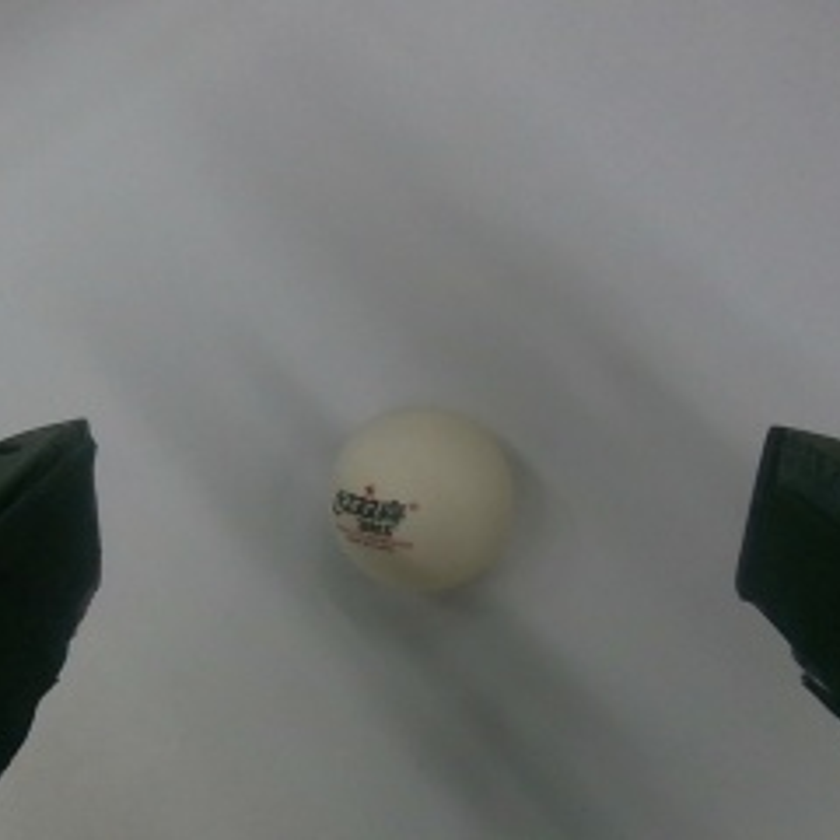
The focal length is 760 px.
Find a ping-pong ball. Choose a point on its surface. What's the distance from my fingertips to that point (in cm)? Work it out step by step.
Where the fingertips would meet: at (401, 463), depth ≈ 11.2 cm
Ping-pong ball: at (421, 474), depth ≈ 15.0 cm
Ahead = object depth - fingertip depth = 15.0 - 11.2 = 3.8 cm
Right of the fingertips ≈ 0.7 cm
Down from the fingertips ≈ 0.4 cm
Distance = √(ahead² + right² + down²) = √(3.8² + 0.7² + 0.4²) = 3.9 cm
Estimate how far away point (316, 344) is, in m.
0.200
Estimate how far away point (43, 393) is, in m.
0.197
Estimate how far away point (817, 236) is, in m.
0.208
